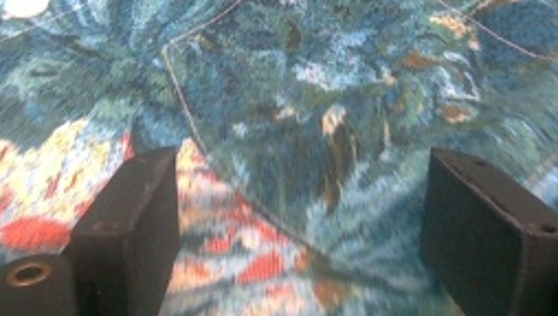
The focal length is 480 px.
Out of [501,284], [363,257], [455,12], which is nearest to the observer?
[501,284]

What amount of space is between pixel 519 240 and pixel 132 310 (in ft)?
0.19

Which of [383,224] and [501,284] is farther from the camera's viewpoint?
[383,224]

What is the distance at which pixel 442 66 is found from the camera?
0.14 meters

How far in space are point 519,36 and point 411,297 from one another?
0.276 feet

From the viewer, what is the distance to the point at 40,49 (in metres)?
0.14

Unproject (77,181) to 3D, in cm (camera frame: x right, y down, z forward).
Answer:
(-5.5, 0.6, 12.9)

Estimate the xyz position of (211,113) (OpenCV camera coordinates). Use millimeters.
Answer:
(-19, -13, 136)

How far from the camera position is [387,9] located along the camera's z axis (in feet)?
0.48

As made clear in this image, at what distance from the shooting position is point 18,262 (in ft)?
0.22

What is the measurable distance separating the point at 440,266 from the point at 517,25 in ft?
0.29

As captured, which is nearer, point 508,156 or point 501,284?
point 501,284

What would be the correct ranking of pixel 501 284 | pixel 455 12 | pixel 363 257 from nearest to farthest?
pixel 501 284 → pixel 363 257 → pixel 455 12

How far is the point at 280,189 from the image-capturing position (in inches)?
5.00

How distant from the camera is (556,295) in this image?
71 millimetres

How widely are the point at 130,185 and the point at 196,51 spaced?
0.233ft

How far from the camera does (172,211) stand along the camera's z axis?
0.306 ft

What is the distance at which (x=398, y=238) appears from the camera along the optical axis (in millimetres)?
121

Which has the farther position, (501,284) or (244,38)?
(244,38)

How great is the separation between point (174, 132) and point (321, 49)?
0.05 m

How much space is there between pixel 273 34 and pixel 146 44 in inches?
1.55

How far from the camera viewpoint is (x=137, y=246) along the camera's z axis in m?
0.07

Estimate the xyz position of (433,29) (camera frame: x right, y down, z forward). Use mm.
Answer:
(46, -39, 144)
